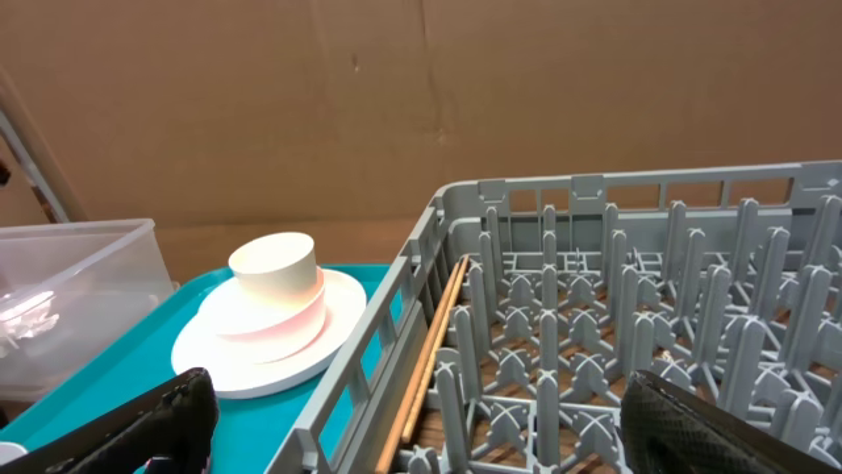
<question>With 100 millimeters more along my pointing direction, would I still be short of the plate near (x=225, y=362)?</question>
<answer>Yes.</answer>
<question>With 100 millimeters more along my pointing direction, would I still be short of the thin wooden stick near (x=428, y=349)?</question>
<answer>Yes.</answer>
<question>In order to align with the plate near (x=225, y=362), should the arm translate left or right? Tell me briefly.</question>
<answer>Looks like left.</answer>
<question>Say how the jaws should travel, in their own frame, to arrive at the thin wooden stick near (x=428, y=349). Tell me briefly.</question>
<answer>It's 7 millimeters right, 152 millimeters down and 199 millimeters forward.</answer>
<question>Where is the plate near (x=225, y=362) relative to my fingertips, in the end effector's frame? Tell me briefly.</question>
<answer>Move 171 millimeters left, 187 millimeters down and 222 millimeters forward.</answer>
